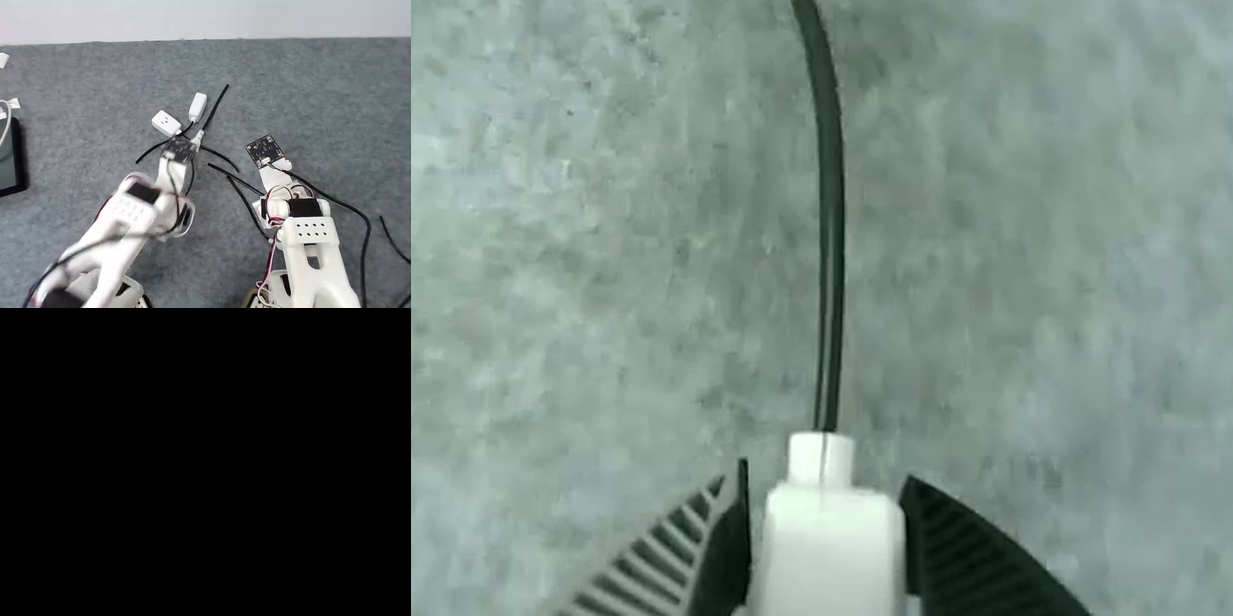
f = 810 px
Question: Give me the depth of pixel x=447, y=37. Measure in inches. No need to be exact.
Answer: Around 5 in.

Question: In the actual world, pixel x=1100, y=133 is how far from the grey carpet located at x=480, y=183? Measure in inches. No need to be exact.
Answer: Around 4 in.

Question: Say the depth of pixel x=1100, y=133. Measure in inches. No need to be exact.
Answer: Around 5 in.

